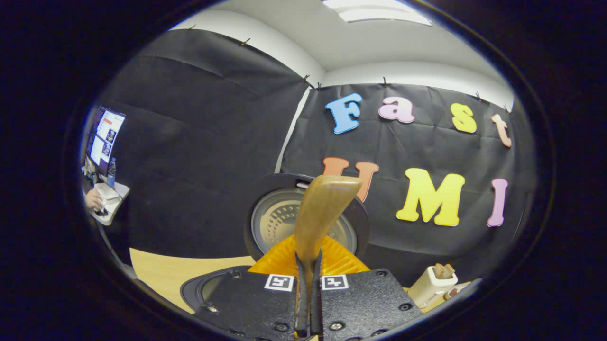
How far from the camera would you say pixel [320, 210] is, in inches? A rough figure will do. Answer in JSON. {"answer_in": 4}
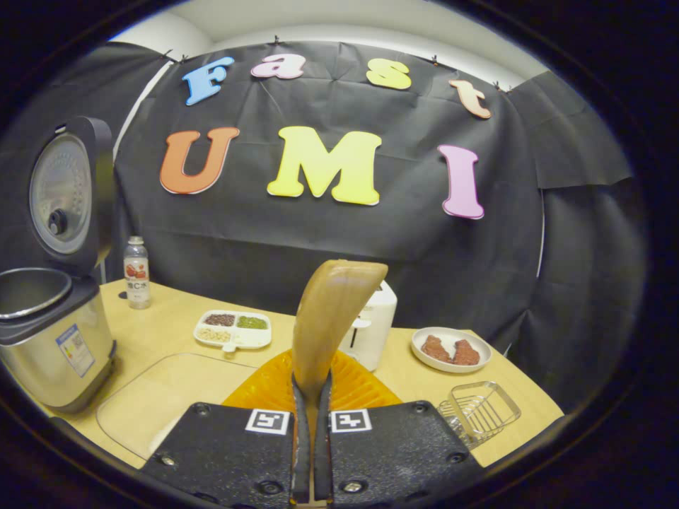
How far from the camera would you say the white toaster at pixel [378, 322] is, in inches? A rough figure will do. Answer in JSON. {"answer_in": 13}
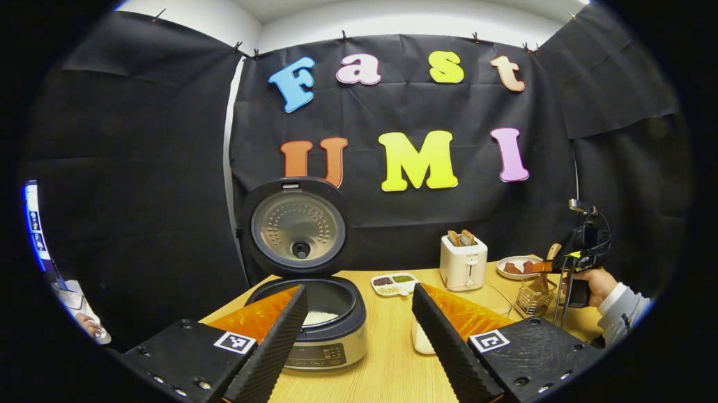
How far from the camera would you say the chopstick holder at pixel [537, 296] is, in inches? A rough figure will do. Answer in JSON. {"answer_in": 13}
